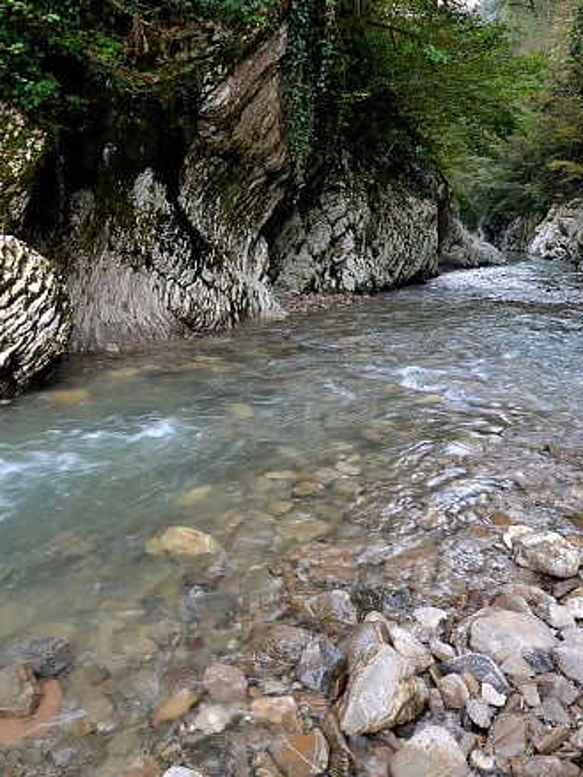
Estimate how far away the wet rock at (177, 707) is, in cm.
183.2
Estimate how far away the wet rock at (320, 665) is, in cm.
194.0
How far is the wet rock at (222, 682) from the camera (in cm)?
190.9
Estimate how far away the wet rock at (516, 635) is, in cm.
198.2
